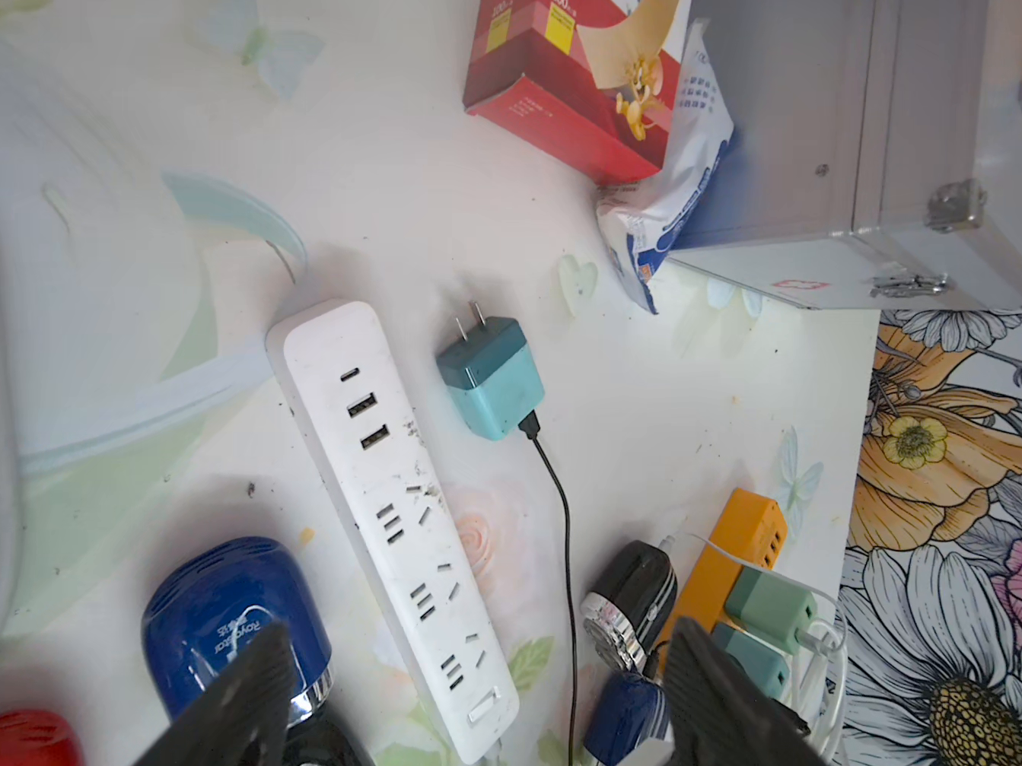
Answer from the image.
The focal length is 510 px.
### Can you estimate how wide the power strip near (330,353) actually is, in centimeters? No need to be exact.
4

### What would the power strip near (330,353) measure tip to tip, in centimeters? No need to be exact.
22

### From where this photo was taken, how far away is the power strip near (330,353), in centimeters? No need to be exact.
20

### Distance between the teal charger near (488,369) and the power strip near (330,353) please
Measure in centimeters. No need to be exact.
7

